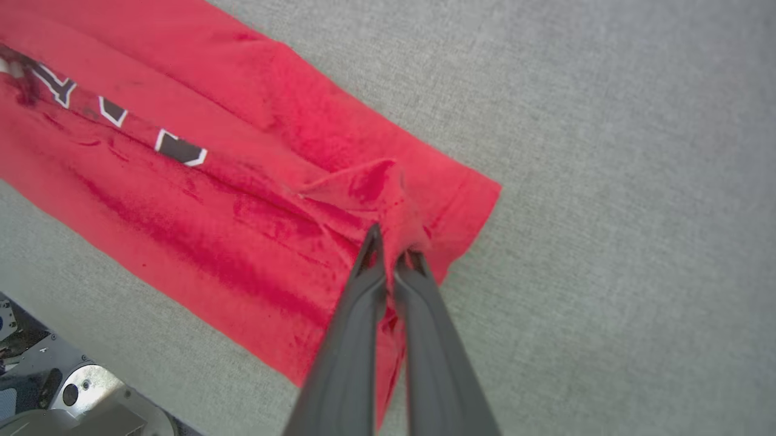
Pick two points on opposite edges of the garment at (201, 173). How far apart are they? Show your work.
True span: about 14.7 cm
Edge pixels: (135, 274), (285, 46)
Span in the image = sqrt((285 - 135)^2 + (274 - 46)^2) = 273 px
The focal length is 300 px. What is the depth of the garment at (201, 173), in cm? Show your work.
Distance from the camera = focal length * true span / span in the image = 300 * 14.7 / 273 = 16.2 cm
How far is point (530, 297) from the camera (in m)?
0.144
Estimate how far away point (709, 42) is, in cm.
16.0
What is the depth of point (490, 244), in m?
0.147
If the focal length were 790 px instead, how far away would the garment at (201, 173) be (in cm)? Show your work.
Distance from the camera = focal length * true span / span in the image = 790 * 14.7 / 273 = 42.5 cm
